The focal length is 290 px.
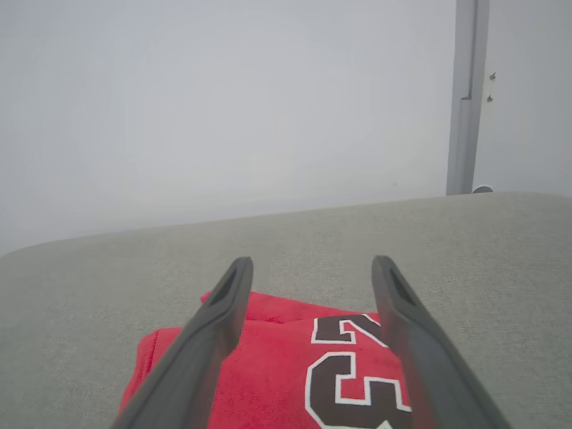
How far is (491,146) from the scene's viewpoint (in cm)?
53.7

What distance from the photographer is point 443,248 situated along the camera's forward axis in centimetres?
31.0

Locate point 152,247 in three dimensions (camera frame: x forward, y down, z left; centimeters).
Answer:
(46.1, 5.0, 20.3)

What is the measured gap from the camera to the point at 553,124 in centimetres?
49.5

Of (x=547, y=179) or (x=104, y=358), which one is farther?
(x=547, y=179)

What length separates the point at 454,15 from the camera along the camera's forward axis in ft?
1.428

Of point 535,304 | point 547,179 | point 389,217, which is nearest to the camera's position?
point 535,304

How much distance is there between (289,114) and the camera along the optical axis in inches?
22.04

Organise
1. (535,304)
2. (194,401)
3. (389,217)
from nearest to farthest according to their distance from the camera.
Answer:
1. (194,401)
2. (535,304)
3. (389,217)

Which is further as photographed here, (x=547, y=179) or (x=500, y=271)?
(x=547, y=179)

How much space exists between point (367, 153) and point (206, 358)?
56.1cm

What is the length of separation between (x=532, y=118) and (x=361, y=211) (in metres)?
0.397

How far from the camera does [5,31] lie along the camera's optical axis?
53.4 cm

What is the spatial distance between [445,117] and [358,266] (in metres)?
0.379

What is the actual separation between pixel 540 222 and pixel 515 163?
29.5cm

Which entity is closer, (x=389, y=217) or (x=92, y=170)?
(x=389, y=217)

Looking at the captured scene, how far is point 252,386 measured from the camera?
0.191m

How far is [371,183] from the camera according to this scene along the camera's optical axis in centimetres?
60.8

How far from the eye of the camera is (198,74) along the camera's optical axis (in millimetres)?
544

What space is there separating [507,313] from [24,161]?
0.949 m

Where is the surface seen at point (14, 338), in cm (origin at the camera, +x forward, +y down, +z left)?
(35.0, 14.6, 31.9)

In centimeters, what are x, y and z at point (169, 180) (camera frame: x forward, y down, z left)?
(67.8, -7.8, 26.1)

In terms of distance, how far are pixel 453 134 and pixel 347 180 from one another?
0.219 metres
